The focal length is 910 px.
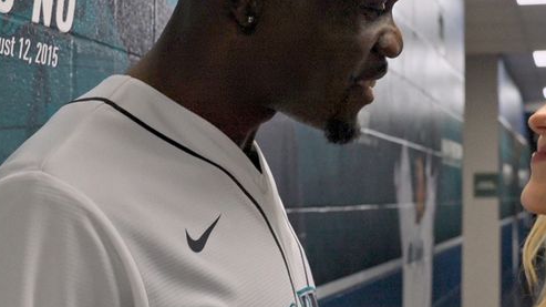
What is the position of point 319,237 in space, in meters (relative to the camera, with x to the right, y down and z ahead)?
(0.13, 0.24, 2.55)

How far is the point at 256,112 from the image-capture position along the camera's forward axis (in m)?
1.19

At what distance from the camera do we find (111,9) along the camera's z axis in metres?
1.53

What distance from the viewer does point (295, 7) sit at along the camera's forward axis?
1117 millimetres

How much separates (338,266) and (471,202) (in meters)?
5.57

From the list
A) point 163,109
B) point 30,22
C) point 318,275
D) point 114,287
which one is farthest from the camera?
point 318,275

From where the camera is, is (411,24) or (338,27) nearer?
(338,27)

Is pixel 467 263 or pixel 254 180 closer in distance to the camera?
pixel 254 180

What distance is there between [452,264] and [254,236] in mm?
4633

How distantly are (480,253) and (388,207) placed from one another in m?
4.78

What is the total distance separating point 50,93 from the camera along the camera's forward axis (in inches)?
53.2

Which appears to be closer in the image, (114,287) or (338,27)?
(114,287)

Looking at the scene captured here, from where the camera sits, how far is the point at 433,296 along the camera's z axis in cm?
476

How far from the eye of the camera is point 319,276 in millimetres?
2498

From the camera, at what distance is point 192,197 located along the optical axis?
107 centimetres

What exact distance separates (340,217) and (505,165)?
7.25 metres

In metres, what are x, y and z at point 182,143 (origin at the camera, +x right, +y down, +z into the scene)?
(-0.11, -0.01, 1.10)

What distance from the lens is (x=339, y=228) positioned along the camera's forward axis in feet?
9.13

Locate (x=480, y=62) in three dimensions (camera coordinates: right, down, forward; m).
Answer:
(1.85, -0.81, 8.05)

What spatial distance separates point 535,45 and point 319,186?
538cm

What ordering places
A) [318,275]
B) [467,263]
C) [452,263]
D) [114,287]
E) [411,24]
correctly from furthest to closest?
[467,263] > [452,263] > [411,24] > [318,275] > [114,287]

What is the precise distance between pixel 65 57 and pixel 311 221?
1.22 metres

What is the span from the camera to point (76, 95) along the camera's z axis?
1.43 m
